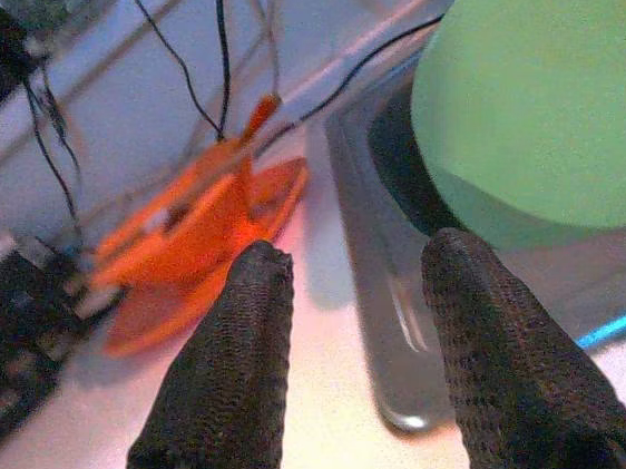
[request] What's the distance to the spot at pixel [525, 339] from the camera position? No need to be exact.
[reply] 63mm
[request] The spot at pixel [540, 328] and the spot at pixel [147, 234]: which of them is farther from the lens?
[reply] the spot at pixel [147, 234]
[request] Give me the difference in range between the spot at pixel [99, 232] and the spot at pixel [312, 189], the first being farther. No need to be exact.
[reply] 242mm
[request] Give the depth of the spot at pixel [154, 248] relative to the camera. No need to be exact.
[reply] 335mm
[request] For this image, is the spot at pixel [567, 286] less than 400mm away from the camera?
[reply] yes
